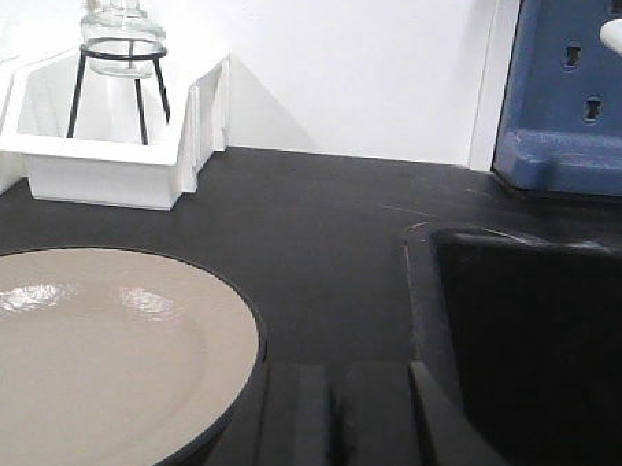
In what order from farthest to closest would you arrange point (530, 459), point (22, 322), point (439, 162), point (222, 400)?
point (439, 162), point (530, 459), point (22, 322), point (222, 400)

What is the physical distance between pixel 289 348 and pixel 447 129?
0.44 metres

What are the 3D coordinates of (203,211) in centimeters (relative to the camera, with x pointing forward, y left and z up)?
(64.3, 10.1, 2.0)

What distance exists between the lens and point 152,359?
1.258ft

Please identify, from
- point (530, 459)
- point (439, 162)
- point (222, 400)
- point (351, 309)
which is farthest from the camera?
point (439, 162)

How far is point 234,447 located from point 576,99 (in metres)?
0.73

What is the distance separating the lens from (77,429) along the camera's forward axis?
33.7 centimetres

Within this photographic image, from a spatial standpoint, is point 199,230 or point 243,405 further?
point 199,230

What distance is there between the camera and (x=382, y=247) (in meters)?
0.59

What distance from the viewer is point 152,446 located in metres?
0.31

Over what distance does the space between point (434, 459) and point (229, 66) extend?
74.1cm

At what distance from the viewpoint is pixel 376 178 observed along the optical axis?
75.1 cm

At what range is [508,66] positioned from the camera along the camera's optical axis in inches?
29.22

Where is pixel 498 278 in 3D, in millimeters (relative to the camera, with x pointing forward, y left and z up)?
(616, -172, -42)

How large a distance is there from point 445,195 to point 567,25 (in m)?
0.22

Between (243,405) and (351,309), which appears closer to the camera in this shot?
(243,405)

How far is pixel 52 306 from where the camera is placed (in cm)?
42.0

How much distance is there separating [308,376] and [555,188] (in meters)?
0.63

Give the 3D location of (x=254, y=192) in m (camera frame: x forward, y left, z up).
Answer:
(0.695, 0.058, 0.041)

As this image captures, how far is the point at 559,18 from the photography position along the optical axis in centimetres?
70.2

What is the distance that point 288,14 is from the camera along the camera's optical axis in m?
0.76

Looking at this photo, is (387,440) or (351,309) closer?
(387,440)

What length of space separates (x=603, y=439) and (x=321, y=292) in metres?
0.37
